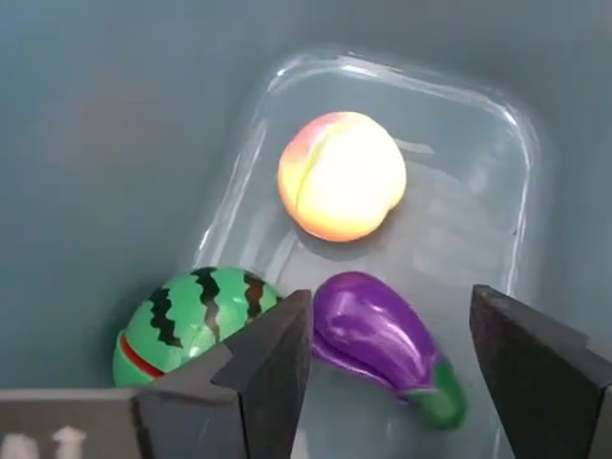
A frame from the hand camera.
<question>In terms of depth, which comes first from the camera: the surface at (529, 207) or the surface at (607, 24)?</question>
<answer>the surface at (607, 24)</answer>
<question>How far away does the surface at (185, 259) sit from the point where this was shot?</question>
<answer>18.6 centimeters</answer>
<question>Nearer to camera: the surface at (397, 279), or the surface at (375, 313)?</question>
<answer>the surface at (375, 313)</answer>
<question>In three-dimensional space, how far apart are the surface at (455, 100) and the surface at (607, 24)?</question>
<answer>7.5 centimeters</answer>
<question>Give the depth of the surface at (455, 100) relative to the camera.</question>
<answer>21.4 centimeters</answer>
